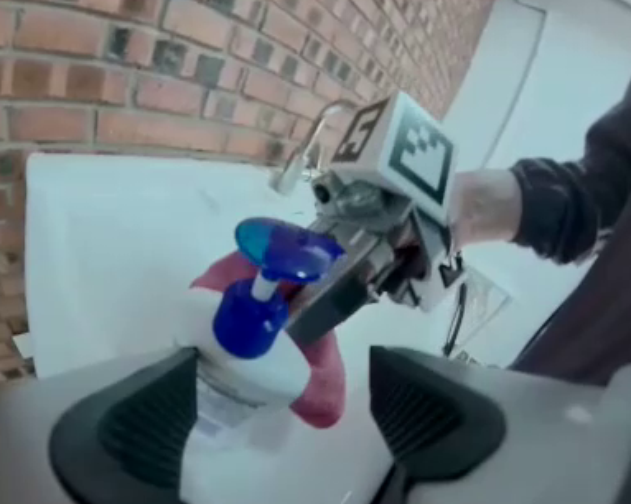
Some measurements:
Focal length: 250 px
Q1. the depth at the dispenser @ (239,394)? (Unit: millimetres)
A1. ~100 millimetres

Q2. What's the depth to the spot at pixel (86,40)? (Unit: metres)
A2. ~0.167 metres

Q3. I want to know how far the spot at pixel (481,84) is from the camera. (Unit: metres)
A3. ~1.299 metres

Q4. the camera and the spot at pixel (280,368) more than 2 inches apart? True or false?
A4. true

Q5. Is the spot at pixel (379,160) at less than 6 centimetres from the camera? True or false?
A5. false

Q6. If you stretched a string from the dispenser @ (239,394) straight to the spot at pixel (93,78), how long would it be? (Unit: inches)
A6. ~16.0 inches

